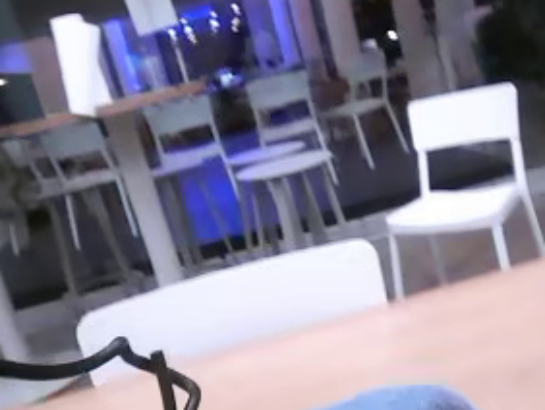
* **viewer distance to the spot at [449, 320] (metres):** 0.86
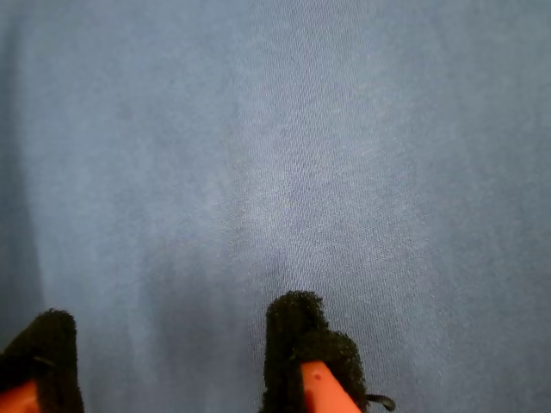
* **viewer distance to the spot at [89, 344] (metres):** 0.11
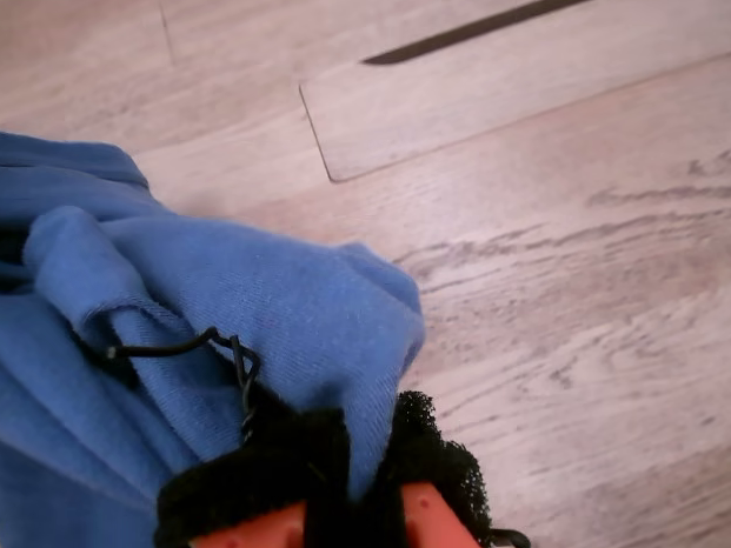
* **viewer distance to the spot at [538, 455] (metres):** 0.23
